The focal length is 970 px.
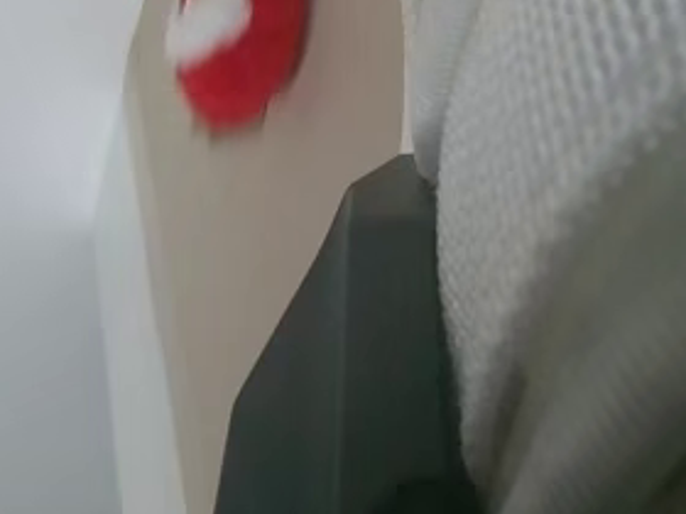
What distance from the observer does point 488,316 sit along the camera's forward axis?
2.41 inches

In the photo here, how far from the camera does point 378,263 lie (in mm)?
67

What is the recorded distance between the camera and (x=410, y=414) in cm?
6.0

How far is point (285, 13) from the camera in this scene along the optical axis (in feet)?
1.116

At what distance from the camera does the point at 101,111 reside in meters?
0.694

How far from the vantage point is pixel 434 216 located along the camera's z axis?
0.071m

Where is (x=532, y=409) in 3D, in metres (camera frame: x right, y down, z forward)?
(0.012, 0.009, 0.061)

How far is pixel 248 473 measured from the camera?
66 mm

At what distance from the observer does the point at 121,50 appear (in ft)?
2.163

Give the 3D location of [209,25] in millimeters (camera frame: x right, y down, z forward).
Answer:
(-47, -82, 334)

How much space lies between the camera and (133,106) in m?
0.681

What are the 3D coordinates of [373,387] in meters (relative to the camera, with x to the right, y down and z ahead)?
(0.002, 0.008, 0.061)
